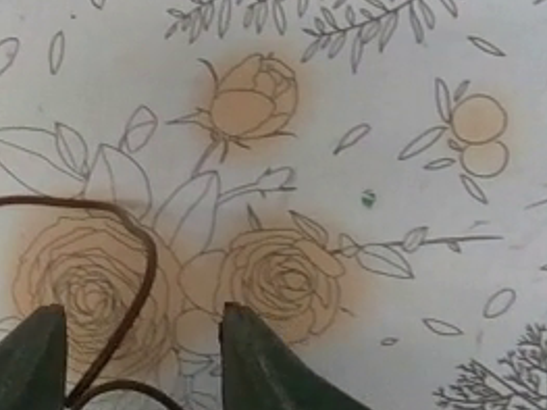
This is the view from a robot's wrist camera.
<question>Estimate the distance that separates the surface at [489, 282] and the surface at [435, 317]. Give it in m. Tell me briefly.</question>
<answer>As the crow flies, the surface at [489, 282] to the surface at [435, 317] is 0.013 meters.</answer>
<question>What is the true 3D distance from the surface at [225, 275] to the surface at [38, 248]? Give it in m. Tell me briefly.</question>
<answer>The surface at [225, 275] and the surface at [38, 248] are 0.043 meters apart.</answer>
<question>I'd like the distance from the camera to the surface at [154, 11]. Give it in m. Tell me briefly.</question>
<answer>Relative to the camera, the surface at [154, 11] sits at a depth of 0.168 meters.</answer>
